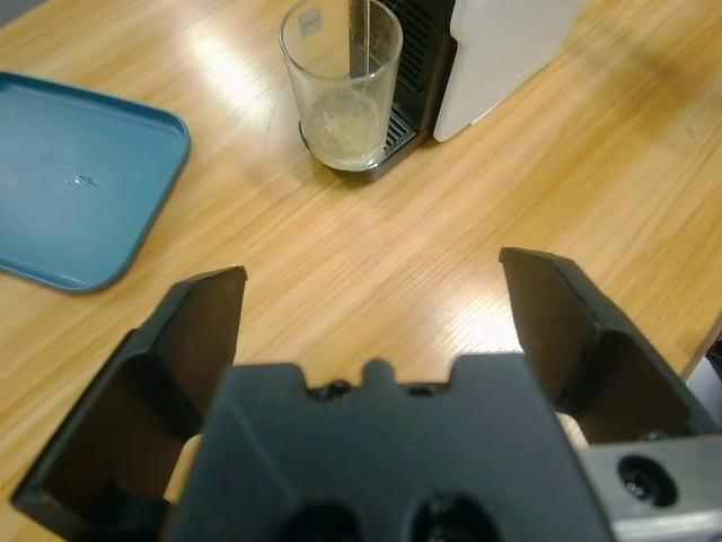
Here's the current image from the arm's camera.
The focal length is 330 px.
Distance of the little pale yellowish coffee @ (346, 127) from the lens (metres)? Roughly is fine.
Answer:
The camera is separated from the little pale yellowish coffee @ (346, 127) by 0.23 metres.
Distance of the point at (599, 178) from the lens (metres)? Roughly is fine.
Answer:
The camera is separated from the point at (599, 178) by 0.30 metres.
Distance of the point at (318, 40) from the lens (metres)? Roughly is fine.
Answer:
The camera is separated from the point at (318, 40) by 0.22 metres.
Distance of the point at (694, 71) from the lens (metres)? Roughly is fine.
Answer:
The camera is separated from the point at (694, 71) by 0.35 metres.
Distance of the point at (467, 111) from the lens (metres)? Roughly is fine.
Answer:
The camera is separated from the point at (467, 111) by 0.28 metres.
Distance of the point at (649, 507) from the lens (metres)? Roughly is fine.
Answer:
The camera is separated from the point at (649, 507) by 0.04 metres.
